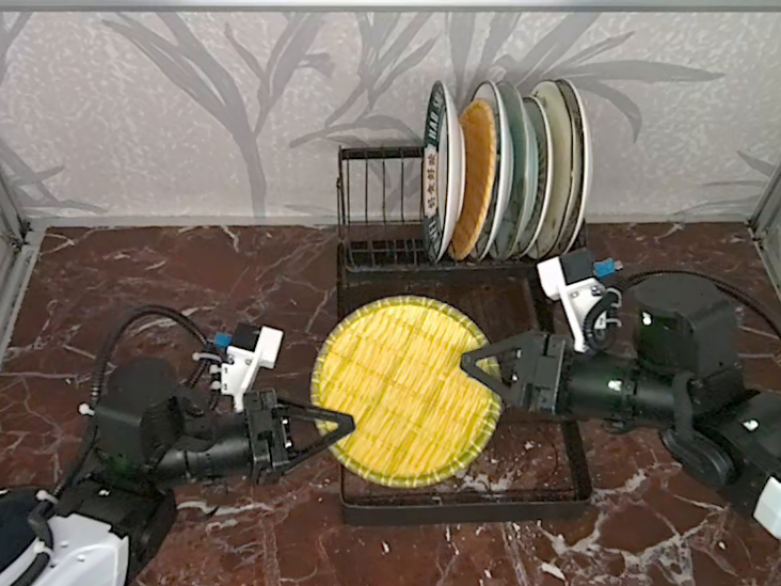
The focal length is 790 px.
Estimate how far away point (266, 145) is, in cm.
118.4
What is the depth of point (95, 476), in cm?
66.8
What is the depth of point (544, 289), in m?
0.702
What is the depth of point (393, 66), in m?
1.084
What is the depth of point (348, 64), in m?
1.075
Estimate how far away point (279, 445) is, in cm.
70.0
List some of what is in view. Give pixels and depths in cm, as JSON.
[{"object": "sunburst plate teal rim", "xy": [572, 100], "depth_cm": 81.2}, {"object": "sunburst plate near basket", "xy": [550, 90], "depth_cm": 84.8}, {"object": "cream plate with plum blossoms", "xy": [571, 142], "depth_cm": 79.2}]
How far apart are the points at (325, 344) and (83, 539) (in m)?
0.283
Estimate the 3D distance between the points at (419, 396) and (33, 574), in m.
0.365
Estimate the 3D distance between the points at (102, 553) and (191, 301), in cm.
61.0
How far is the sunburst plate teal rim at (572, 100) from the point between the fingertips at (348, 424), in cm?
40.3
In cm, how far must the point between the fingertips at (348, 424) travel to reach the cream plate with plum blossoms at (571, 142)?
35.9
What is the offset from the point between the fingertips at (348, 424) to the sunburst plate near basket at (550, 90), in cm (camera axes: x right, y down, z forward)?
21.7, -34.3, 10.5
